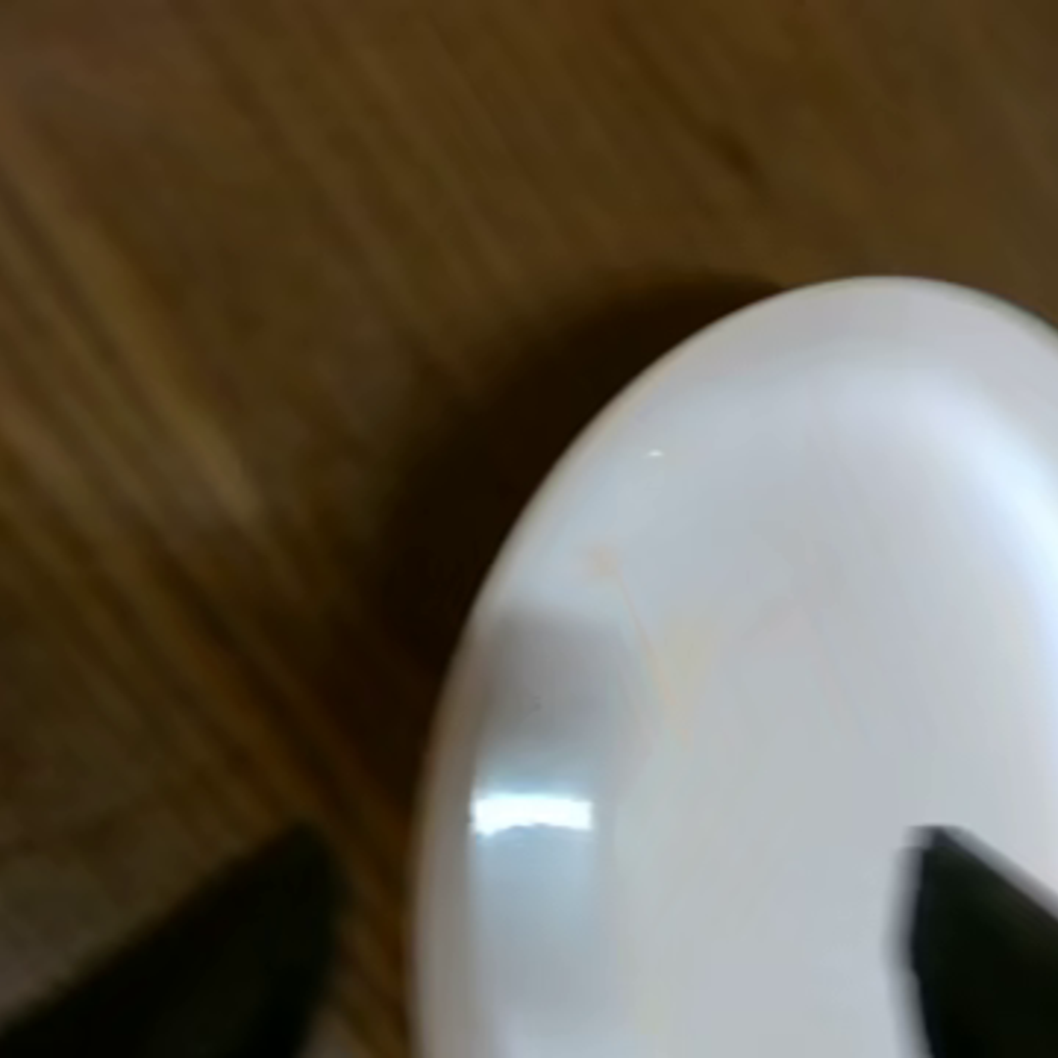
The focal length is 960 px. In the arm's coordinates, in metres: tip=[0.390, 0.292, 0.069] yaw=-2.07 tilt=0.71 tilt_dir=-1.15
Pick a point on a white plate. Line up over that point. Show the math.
White plate: pixel (847, 630)
Where the gripper would land: (412, 765)
Error right in the picture ≈ 0.090 m
Error up in the picture ≈ 0.023 m
Picture right, in the arm's axes = (cos(yaw), sin(yaw)) = (cos(-2.07), sin(-2.07)) = (-0.479, -0.878)
Picture up, in the arm's axes = (-sin(yaw), cos(yaw)) = (0.878, -0.479)
Move = error right × picture right + error up × picture up = 0.090 × (-0.479, -0.878) + 0.023 × (0.878, -0.479) = (-0.023, -0.090) m
Goal = tip + move = (0.390, 0.292) + (-0.023, -0.090) = (0.367, 0.202) m
Distance to move = √((-0.023)² + (-0.090)²) = 0.093 m
Lined up before moving (within 0.02 m)? 0.093 ≥ 0.02, so no
